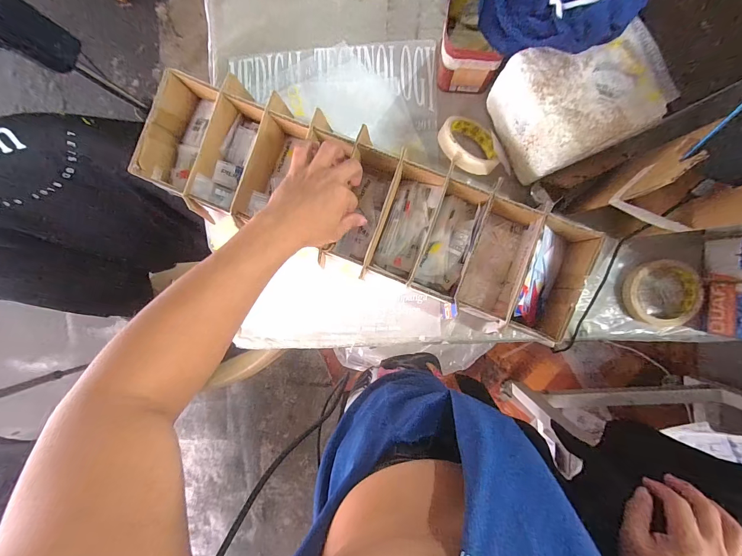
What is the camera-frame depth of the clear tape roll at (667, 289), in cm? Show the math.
Edges: (619, 294), (704, 294)
Actual size across the line of sight: about 12.0 cm
Apparent size = 704 - 619 = 85 px
Focal length: about 330 px
Depth = focal length * actual size / apparent size = 330 * 12.0 / 85 = 46.6 cm
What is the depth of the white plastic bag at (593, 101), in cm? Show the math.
Edges: (495, 132), (661, 54)
Actual size across the line of sight: about 23.9 cm
Apparent size = sqrt((661 - 495)^2 + (132 - 54)^2) = 183 px
Depth = focal length * actual size / apparent size = 330 * 23.9 / 183 = 43.1 cm
